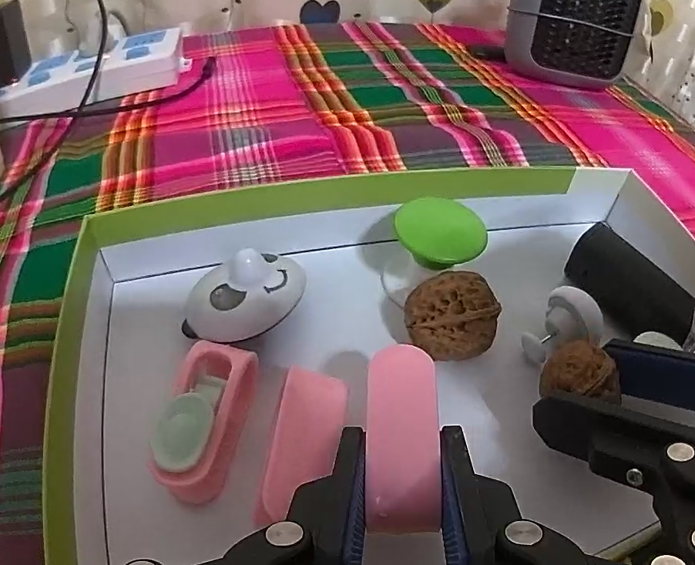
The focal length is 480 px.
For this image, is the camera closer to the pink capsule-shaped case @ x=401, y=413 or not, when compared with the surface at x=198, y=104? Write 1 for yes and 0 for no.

1

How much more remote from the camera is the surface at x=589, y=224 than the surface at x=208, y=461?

By about 4.1 in.

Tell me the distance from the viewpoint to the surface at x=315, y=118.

10.8 in.

